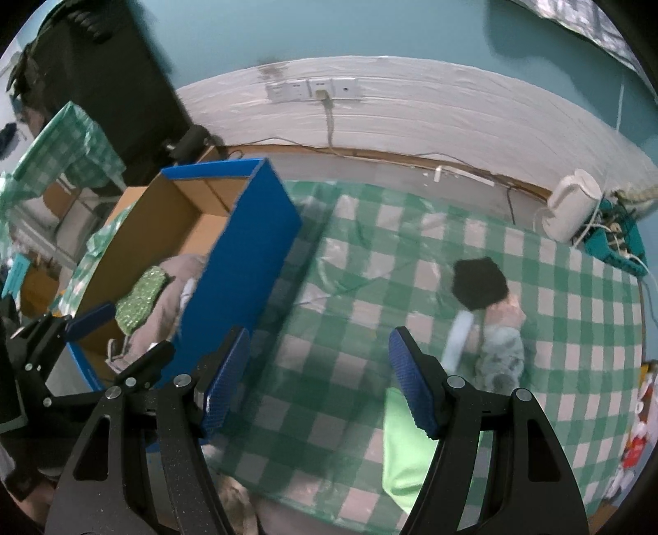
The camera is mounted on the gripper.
What's the distance to the spot at pixel (x=505, y=194) from the camera position? Answer: 27.5 in, roughly.
What's the distance to the spot at pixel (x=215, y=135) from the camera position? Answer: 41.1 in, roughly.
What's the distance to the spot at pixel (x=225, y=214) from the camera position? Answer: 14.5 in, roughly.
What's the distance to the spot at pixel (x=283, y=78) from the camera position? Answer: 27.2 in, roughly.
What's the distance to the spot at pixel (x=403, y=360) from the camera position? Answer: 3.7 in, roughly.
What's the distance to the spot at pixel (x=161, y=329) from the camera position? Answer: 10.0 in, roughly.
What's the straight distance from the spot at pixel (x=215, y=135) over to the spot at pixel (x=161, y=329)? Answer: Roughly 43.6 in.
